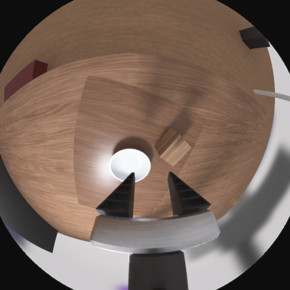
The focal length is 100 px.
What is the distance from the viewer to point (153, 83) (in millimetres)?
175

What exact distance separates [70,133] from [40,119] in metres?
0.112

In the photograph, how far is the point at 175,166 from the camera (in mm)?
262

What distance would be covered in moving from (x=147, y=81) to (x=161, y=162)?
0.191 metres

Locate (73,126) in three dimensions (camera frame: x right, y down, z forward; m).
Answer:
(-0.161, -0.041, 0.183)

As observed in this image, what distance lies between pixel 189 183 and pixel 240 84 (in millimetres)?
1611

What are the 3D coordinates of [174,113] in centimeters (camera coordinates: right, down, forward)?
(6.3, -6.9, 20.3)

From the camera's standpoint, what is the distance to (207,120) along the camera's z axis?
22.5cm

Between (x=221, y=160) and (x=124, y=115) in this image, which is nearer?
(x=124, y=115)

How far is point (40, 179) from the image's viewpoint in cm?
22.0

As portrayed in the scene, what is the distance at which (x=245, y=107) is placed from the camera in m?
0.224

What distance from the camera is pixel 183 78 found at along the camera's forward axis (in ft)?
0.579

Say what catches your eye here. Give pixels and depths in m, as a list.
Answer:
- bowl (129, 164): 0.233 m
- block (172, 147): 0.179 m

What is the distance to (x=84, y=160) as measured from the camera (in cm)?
21.6

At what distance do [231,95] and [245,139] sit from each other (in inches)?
9.27

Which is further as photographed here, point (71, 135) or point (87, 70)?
point (71, 135)

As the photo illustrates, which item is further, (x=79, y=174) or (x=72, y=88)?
(x=79, y=174)

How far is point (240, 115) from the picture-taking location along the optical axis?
0.768 ft
